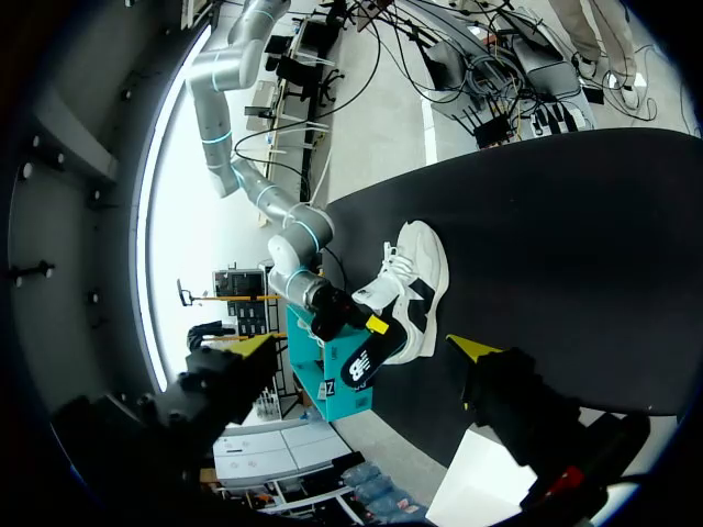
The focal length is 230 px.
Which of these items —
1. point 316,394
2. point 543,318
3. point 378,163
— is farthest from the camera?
point 378,163

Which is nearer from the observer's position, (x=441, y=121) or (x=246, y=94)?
(x=441, y=121)

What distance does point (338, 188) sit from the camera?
2567 mm

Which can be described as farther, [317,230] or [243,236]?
[243,236]

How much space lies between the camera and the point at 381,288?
15.71 inches

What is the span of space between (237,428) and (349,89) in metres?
4.895

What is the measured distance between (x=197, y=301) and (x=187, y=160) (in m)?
2.036

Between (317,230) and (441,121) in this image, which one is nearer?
(317,230)

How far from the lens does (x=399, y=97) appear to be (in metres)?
1.615

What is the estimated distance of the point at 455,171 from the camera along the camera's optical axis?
15.57 inches

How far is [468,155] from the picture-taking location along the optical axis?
0.366 meters

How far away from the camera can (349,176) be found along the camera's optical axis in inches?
92.06

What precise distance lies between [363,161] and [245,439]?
3920mm

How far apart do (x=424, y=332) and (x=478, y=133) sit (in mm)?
1022

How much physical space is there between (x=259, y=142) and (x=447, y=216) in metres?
3.557

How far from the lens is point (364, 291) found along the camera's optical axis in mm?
398

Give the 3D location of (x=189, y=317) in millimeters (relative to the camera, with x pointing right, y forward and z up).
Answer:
(-2457, 2659, -876)

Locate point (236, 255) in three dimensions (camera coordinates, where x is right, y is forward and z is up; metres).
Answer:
(-1.728, 3.009, 0.041)

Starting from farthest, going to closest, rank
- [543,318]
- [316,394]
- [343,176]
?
[343,176], [316,394], [543,318]

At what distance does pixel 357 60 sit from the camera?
2165 mm

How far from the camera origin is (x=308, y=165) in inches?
137.12

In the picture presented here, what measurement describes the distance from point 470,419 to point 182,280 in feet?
11.613

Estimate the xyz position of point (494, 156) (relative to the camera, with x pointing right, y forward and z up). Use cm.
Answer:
(23.6, 31.8, 17.4)
